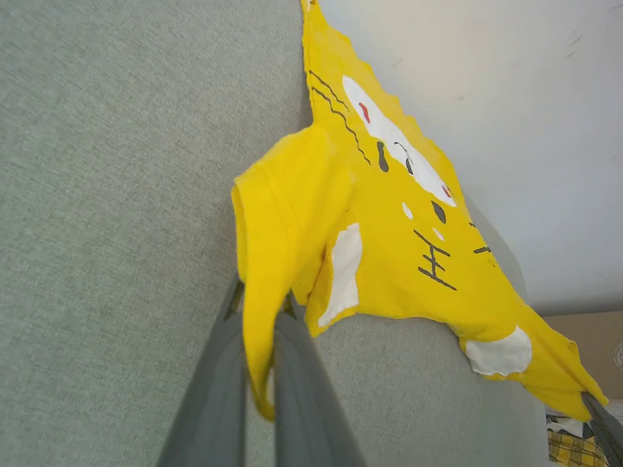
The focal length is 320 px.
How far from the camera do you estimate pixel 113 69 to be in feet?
0.54

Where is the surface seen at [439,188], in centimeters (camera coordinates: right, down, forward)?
(15.1, -5.4, 40.3)

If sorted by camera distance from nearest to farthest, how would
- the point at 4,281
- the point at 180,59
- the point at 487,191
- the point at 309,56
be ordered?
the point at 4,281 < the point at 180,59 < the point at 309,56 < the point at 487,191

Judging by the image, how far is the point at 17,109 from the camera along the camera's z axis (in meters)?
0.13

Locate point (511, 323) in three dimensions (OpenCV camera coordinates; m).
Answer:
(0.204, 0.093, 0.355)

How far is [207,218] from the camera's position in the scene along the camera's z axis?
18.7cm

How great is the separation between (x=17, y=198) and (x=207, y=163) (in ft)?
0.33

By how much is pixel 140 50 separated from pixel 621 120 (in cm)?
73.8

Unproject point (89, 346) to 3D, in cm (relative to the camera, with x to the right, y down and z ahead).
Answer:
(-10.4, 5.4, 14.0)

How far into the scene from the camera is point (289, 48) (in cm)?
29.0

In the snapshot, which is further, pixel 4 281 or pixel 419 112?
pixel 419 112

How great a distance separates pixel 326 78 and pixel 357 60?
107 mm

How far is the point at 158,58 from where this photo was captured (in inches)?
7.32

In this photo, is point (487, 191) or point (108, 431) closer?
point (108, 431)

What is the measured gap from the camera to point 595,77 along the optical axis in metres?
0.52

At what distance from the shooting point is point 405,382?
0.967 feet

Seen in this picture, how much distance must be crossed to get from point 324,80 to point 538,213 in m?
0.72

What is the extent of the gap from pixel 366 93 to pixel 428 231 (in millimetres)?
161

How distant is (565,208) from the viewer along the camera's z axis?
30.46 inches

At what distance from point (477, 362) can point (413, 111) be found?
0.45m

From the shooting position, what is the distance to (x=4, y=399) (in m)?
0.12

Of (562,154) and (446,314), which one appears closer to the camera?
(446,314)

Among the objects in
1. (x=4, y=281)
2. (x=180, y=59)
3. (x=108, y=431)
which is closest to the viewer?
(x=4, y=281)
